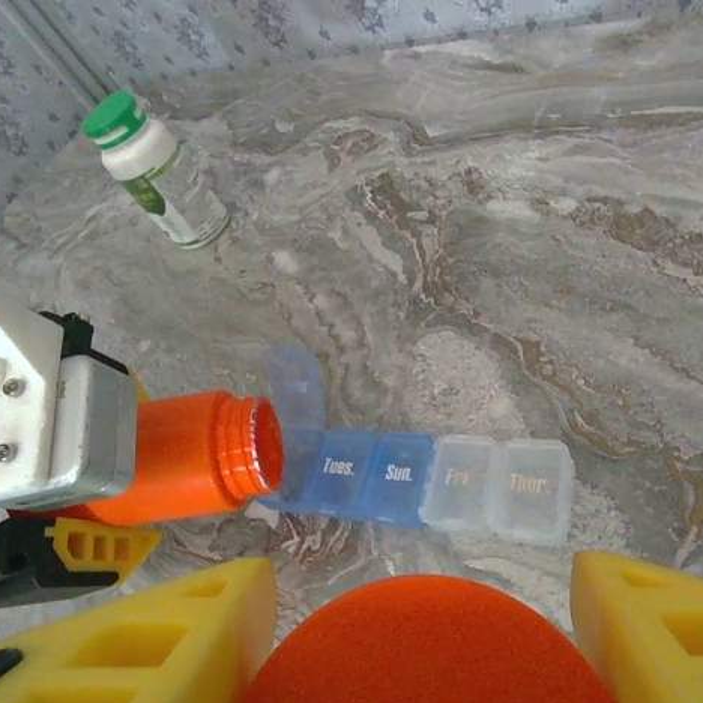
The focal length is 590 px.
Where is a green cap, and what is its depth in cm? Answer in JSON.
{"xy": [119, 116], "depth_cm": 37.4}
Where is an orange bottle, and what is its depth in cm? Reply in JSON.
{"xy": [209, 446], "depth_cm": 23.1}
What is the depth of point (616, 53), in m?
0.406
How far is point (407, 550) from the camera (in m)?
0.255
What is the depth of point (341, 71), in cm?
53.7
